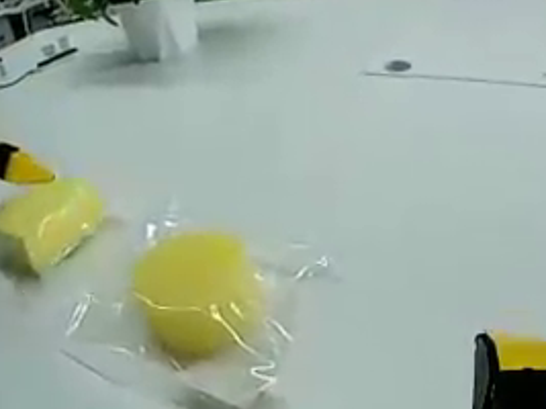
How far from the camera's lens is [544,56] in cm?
52.3

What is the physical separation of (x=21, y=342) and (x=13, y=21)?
21.326 feet

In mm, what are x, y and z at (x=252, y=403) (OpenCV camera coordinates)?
(-8, 109, 218)

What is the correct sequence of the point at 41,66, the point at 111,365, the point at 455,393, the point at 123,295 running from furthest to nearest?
the point at 41,66, the point at 123,295, the point at 111,365, the point at 455,393

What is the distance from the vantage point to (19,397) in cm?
22.5

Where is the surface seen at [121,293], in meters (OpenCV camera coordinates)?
(-0.109, 0.067, 0.298)

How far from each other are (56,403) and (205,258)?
0.442 feet

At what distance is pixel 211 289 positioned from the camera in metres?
0.239

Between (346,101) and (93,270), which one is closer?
(93,270)

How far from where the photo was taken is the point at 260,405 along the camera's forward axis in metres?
0.217

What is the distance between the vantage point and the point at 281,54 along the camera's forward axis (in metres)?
0.674

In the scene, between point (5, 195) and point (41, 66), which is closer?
point (5, 195)

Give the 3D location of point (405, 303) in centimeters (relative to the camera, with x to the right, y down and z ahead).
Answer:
(8.4, 6.3, 25.7)

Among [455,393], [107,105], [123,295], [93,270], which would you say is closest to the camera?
[455,393]

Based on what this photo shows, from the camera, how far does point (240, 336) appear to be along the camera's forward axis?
0.241m

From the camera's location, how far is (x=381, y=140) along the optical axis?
0.413 meters

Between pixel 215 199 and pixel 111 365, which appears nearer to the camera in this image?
pixel 111 365

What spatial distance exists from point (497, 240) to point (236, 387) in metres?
0.203

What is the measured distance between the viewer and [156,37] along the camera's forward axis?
72.8cm

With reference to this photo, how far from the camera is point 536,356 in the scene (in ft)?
0.289

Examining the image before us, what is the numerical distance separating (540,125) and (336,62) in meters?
0.317

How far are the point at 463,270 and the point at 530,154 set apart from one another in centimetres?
16.7

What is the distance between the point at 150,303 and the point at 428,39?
0.604 metres
